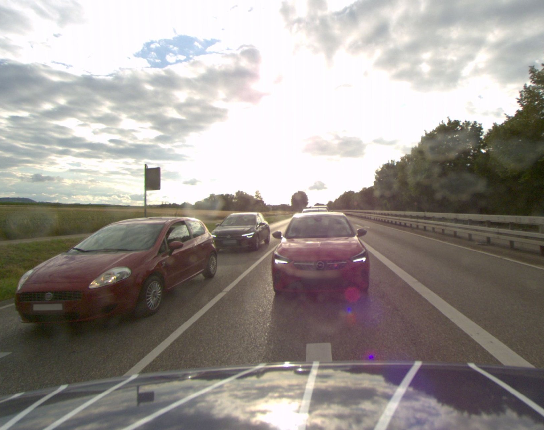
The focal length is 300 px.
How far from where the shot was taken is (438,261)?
8192mm

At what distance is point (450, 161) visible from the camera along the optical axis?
115 ft

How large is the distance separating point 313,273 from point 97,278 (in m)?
2.99

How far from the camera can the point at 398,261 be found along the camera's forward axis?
28.0ft

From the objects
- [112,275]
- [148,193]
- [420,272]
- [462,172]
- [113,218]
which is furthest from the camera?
[462,172]

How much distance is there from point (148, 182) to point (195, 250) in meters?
8.99

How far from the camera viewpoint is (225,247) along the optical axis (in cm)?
1119

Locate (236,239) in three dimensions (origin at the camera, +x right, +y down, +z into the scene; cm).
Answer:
(-121, 87, 1120)

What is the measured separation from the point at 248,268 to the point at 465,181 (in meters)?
33.7

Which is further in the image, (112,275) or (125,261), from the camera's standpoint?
(125,261)

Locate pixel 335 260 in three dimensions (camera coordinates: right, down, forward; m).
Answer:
(1.05, 0.75, 4.80)

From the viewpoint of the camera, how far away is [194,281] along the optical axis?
6484 millimetres

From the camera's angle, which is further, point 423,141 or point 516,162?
point 423,141

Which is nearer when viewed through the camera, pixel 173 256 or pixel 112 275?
pixel 112 275

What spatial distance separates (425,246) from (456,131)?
34.6 meters

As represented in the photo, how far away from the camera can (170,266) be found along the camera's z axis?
547cm

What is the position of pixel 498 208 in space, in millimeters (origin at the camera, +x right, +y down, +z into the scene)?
(23985, -664, 28670)

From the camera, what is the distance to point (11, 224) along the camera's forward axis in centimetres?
1789

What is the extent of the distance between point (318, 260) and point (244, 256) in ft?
22.1

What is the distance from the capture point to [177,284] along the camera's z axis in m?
5.70

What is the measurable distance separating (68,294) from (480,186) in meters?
39.9

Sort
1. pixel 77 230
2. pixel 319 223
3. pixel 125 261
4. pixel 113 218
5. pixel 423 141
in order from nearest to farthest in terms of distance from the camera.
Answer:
pixel 125 261, pixel 319 223, pixel 77 230, pixel 113 218, pixel 423 141

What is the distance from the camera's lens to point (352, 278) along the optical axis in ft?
15.1
